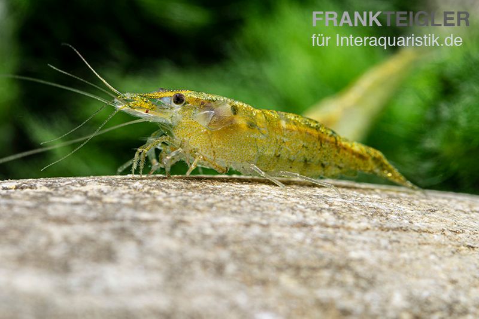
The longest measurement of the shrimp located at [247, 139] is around 2.5 centimeters.
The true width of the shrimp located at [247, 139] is 0.5 centimeters.
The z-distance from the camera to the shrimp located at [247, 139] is 5.6 centimeters.
